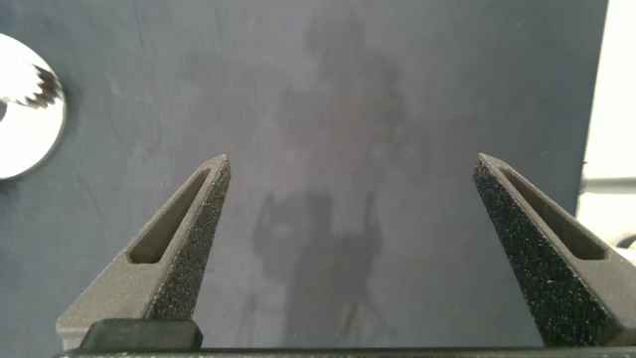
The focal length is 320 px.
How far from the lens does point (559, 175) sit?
0.36m

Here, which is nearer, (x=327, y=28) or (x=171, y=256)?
(x=171, y=256)

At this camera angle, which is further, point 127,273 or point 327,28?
point 327,28

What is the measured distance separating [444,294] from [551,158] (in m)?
0.19

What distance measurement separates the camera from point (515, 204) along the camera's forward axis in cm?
9.7

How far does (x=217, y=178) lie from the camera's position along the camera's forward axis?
0.370 feet

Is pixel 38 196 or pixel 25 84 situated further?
pixel 38 196

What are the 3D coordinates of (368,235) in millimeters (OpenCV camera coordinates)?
(48, 58, 339)

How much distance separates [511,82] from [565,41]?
0.08 metres

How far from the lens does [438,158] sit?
0.35 m

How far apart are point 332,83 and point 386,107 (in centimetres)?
6.3

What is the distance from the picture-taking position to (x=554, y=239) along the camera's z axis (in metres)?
0.08

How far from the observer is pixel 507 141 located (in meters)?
0.35

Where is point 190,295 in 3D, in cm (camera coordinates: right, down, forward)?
(-3.6, 3.2, 8.8)

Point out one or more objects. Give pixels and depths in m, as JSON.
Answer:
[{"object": "plate", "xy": [20, 139], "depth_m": 0.309}]

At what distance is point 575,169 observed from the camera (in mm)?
359

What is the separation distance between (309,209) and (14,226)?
0.946ft

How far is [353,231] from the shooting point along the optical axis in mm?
338
